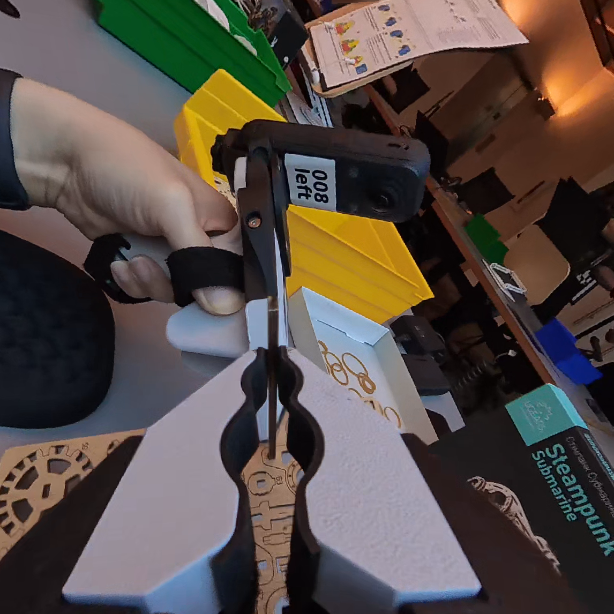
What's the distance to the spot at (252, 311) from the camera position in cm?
19.7
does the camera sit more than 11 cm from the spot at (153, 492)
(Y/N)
N
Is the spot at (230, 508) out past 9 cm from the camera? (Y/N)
N
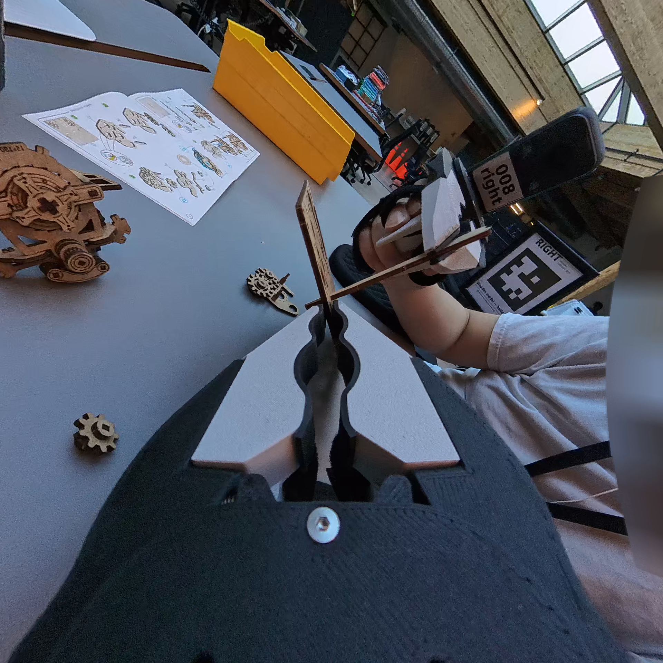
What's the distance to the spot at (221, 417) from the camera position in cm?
7.5
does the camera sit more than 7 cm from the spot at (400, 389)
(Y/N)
Y
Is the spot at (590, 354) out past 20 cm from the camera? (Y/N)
Y
